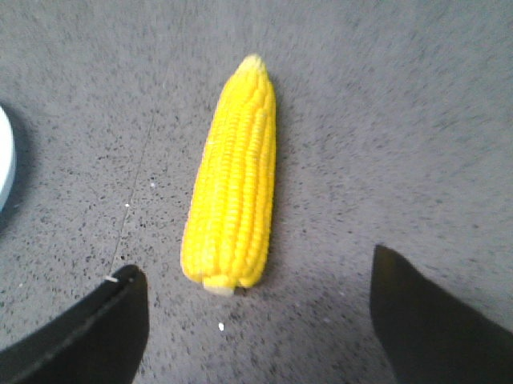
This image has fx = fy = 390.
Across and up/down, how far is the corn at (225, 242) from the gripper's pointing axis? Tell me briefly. You'd move 0.8 inches to the left and 1.4 inches down.
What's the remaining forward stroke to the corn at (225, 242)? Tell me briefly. That'd be 3.7 inches.
